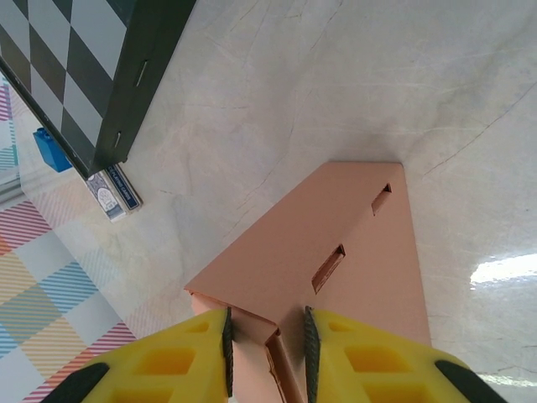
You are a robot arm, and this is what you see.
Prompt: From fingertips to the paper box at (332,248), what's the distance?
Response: about 1.2 inches

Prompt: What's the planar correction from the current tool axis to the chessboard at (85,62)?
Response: left 4.4 inches, up 2.4 inches

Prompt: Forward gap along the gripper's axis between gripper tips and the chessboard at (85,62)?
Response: about 5.8 inches

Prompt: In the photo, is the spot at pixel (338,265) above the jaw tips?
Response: yes

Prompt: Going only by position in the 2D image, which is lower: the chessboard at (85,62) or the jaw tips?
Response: the jaw tips

